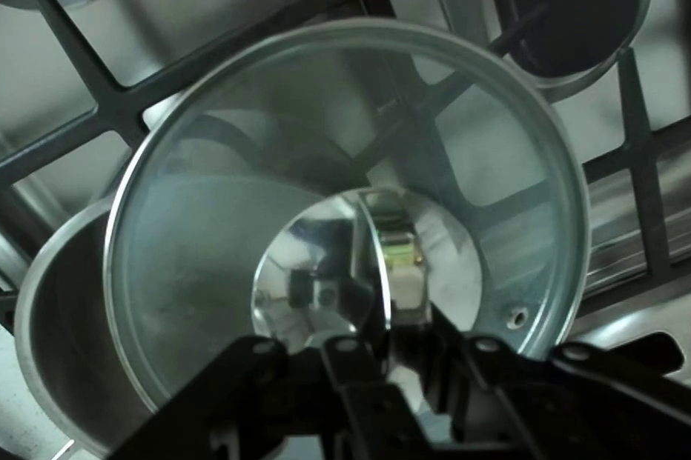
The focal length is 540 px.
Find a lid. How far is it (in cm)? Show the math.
Position in the image: (364, 106)
Opposite edges: (108, 231), (580, 170)
Apparent size = √((580 − 108)² + (231 − 170)²) = 476 px
Physical size ≈ 16.2 cm
Distance from the camera = focal length × physical size ÷ apparent size = 540 × 16.2 ÷ 476 = 18.4 cm
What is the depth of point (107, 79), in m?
0.261
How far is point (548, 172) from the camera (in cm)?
19.4
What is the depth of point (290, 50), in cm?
16.7
